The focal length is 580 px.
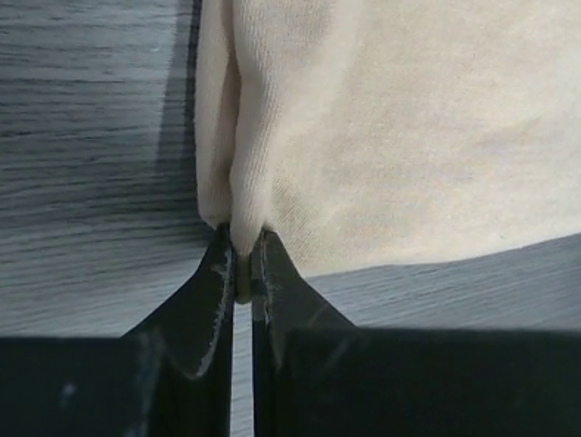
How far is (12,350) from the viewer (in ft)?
0.11

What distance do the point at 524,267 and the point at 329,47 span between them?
0.17m

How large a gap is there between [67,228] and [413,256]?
0.10m

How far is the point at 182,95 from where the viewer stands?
12.5cm

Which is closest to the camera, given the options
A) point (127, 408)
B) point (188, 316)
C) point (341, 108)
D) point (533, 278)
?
point (127, 408)

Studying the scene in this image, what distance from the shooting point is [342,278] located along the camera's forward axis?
0.19 meters

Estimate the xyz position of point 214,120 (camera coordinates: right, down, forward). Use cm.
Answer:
(-1.7, -2.2, 12.7)

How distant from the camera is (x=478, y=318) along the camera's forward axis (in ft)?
0.82

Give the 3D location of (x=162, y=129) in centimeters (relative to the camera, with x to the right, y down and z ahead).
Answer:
(-2.8, -2.0, 12.7)

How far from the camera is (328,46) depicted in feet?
0.42

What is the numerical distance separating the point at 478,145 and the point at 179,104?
95 mm

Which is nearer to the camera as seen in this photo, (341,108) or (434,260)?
(341,108)

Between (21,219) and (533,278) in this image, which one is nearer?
(21,219)

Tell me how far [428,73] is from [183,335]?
104 millimetres

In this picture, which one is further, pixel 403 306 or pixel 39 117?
pixel 403 306

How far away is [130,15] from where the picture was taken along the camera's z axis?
0.363 feet

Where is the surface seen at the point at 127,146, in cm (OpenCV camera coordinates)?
(-3.6, -1.6, 12.4)

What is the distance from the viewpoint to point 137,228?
0.446ft

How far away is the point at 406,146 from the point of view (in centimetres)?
15.9

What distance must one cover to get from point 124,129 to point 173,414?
91mm

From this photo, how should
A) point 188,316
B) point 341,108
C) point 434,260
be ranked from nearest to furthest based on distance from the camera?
point 188,316, point 341,108, point 434,260

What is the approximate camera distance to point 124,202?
0.429 feet

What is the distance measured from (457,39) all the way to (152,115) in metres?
0.08
